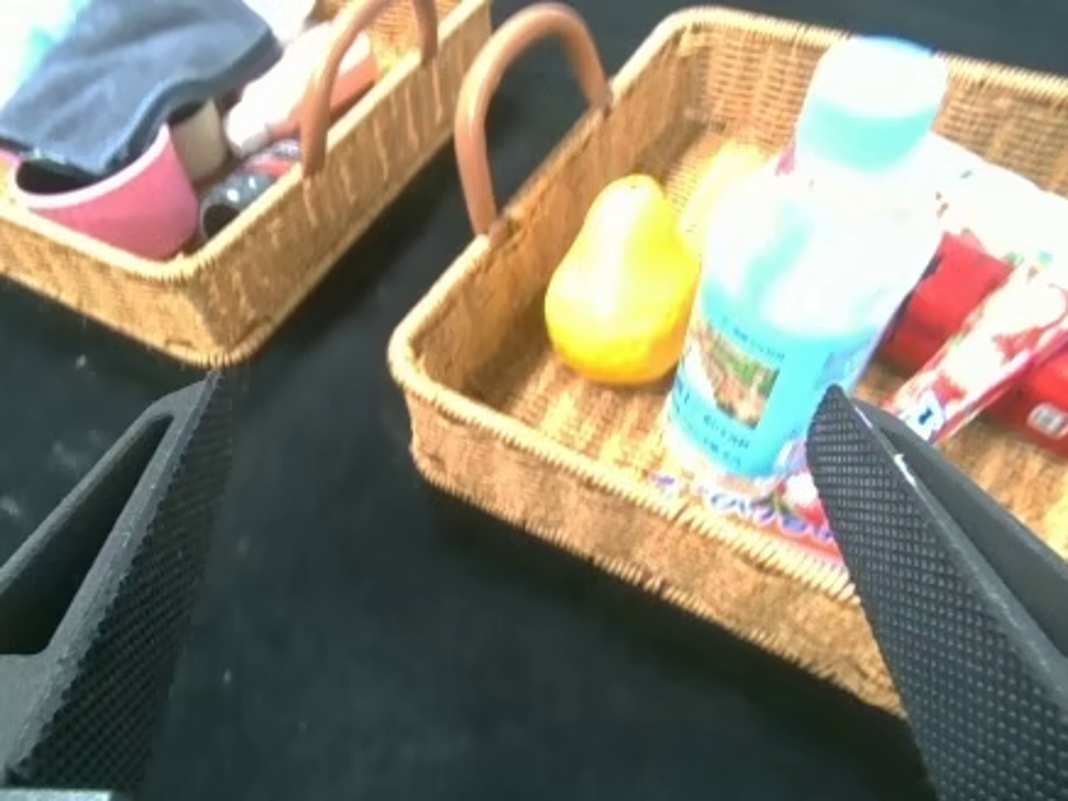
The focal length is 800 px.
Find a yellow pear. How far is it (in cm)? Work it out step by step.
Pixel: (621, 289)
Edges: (601, 379), (647, 177)
Size in pixels = √((647 − 601)² + (379 − 177)²) = 207 px
Physical size ≈ 8.7 cm
Depth = focal length × physical size / size in pixels = 800 × 8.7 / 207 = 33.6 cm
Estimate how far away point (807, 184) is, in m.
0.230
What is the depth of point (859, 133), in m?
0.207
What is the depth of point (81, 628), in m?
0.082
